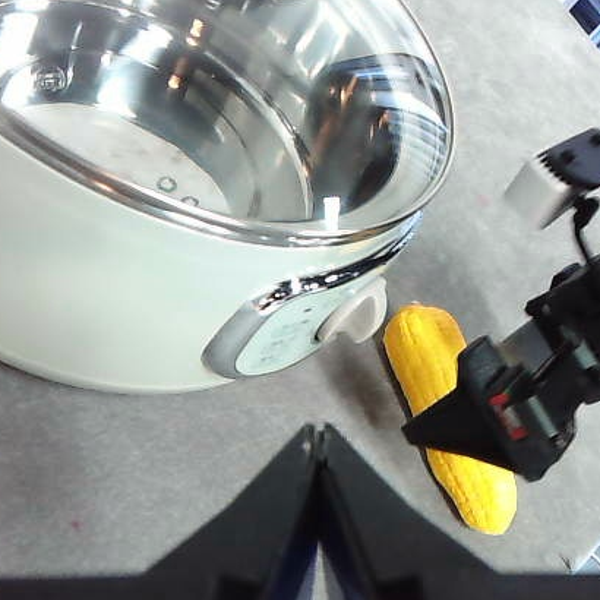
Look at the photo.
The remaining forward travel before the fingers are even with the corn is 9.4 in.
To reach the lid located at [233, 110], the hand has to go left.
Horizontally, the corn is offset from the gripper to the right.
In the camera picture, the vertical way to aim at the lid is up.
